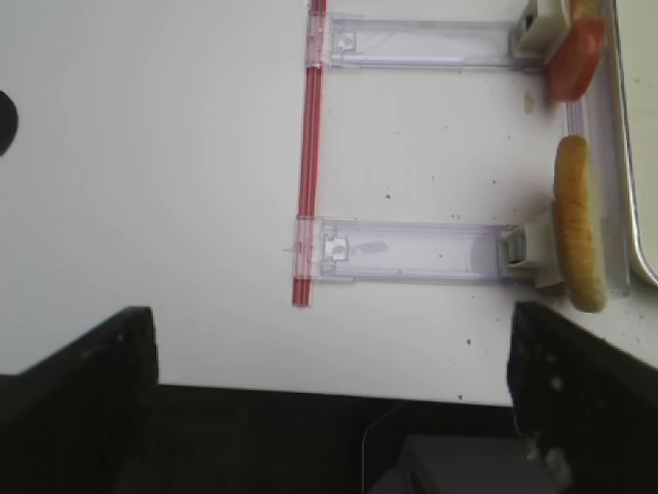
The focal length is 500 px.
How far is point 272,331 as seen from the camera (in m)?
0.30

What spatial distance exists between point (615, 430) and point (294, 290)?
230 millimetres

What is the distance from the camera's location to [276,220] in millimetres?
312

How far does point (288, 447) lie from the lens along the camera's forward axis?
83.2 cm

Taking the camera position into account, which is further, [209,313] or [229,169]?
[229,169]

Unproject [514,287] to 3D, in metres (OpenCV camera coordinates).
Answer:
(0.109, 0.038, 0.298)

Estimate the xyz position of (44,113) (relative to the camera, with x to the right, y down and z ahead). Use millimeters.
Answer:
(-188, -72, 334)

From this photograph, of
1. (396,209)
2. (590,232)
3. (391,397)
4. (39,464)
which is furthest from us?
(396,209)

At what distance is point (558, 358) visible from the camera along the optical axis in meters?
0.10

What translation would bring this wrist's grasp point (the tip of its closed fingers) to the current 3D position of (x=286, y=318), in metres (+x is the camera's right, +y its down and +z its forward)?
(-0.027, 0.028, 0.177)

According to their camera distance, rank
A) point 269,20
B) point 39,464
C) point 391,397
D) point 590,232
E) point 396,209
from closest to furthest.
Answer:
point 39,464
point 590,232
point 391,397
point 396,209
point 269,20

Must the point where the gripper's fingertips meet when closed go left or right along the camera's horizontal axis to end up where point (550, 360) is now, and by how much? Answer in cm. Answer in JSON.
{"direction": "right", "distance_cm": 4.3}

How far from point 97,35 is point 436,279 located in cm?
27.8

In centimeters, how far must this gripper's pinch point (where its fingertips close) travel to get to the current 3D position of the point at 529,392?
4.5

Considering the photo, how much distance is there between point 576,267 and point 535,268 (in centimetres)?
5.1

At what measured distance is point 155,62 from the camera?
33.9 cm

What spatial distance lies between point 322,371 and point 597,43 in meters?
0.23

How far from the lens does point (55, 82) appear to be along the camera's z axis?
33.8cm

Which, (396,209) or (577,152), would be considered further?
(396,209)

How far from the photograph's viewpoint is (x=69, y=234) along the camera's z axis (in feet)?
1.03

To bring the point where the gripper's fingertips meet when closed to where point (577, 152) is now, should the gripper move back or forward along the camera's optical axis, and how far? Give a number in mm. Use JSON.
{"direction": "forward", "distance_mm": 110}

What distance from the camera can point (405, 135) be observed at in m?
0.32

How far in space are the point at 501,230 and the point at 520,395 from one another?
8.02 inches

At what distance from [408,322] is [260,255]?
9.7cm

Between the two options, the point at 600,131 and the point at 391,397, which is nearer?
the point at 391,397

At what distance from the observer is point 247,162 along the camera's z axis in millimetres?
322

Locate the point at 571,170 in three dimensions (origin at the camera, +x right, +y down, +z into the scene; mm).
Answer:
(108, -24, 226)
